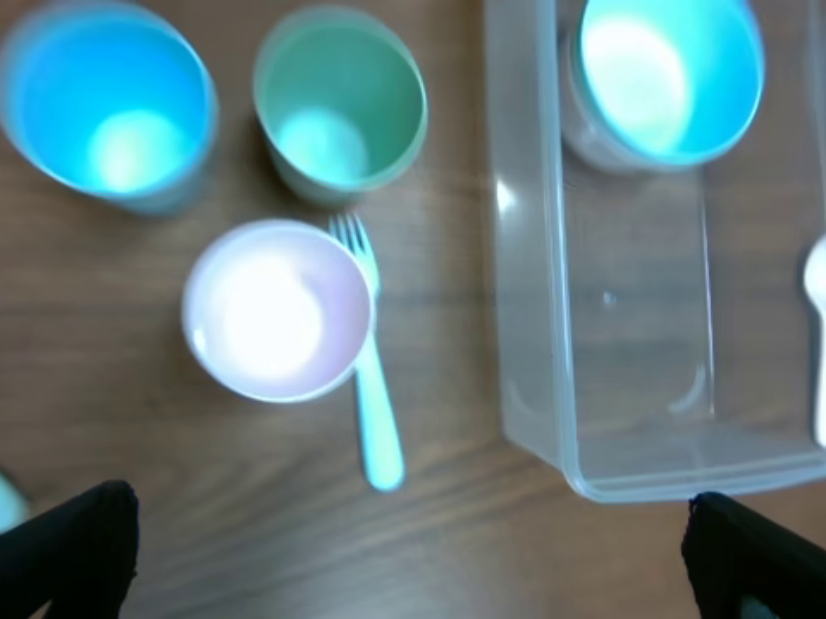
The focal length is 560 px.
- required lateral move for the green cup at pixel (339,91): left
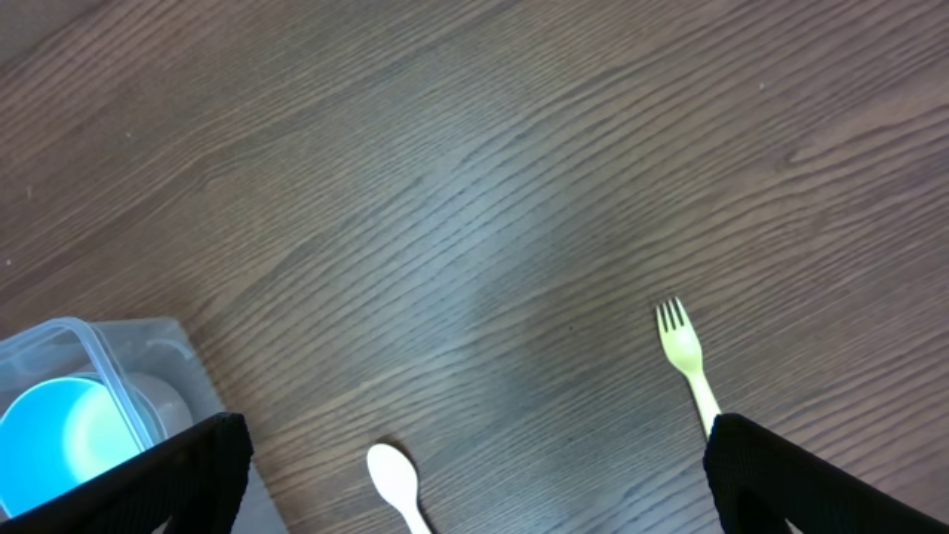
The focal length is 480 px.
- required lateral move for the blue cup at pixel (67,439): left
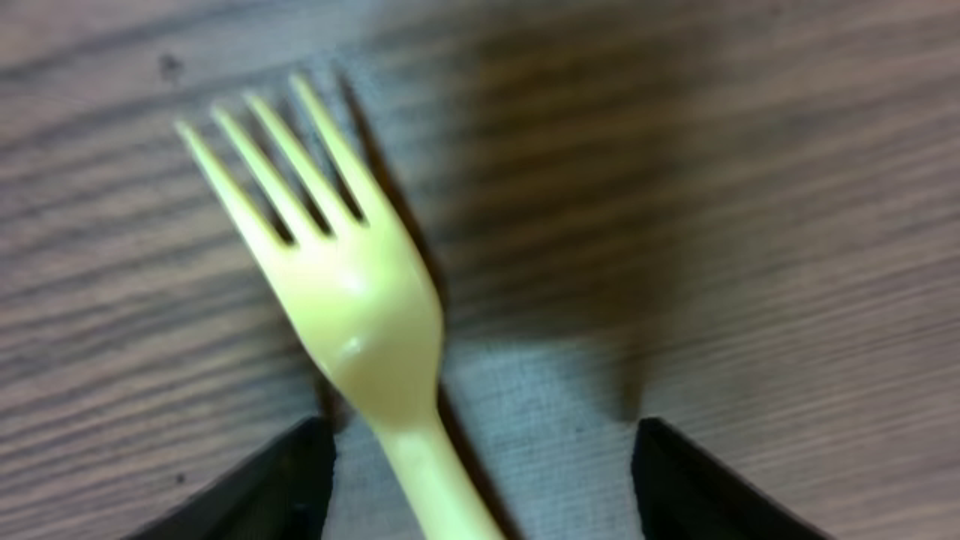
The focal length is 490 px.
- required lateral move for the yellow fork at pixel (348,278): left
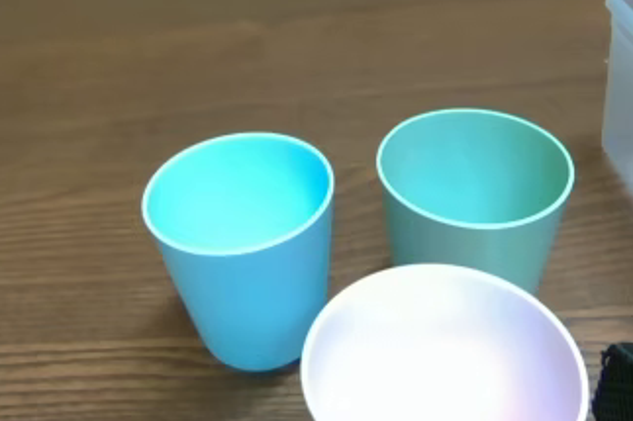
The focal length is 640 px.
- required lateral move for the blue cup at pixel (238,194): left
